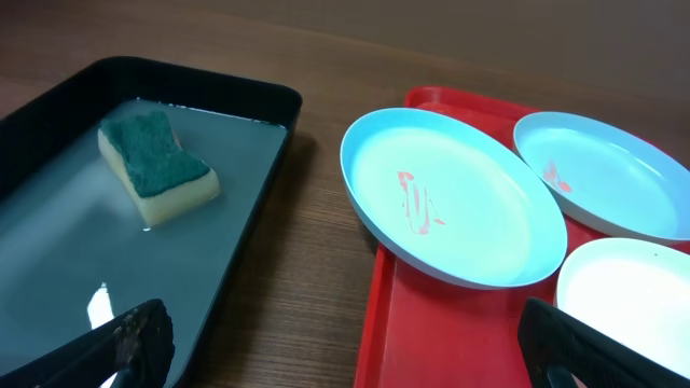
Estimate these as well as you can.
For horizontal centring in the image, the green-topped sponge at pixel (168, 179) has to move to the right.
Toward the red tray at pixel (439, 335), the green-topped sponge at pixel (168, 179) must move in the image in this vertical direction: down.
Horizontal move in the image needed to bring the green-topped sponge at pixel (168, 179) to the red tray at pixel (439, 335): right.
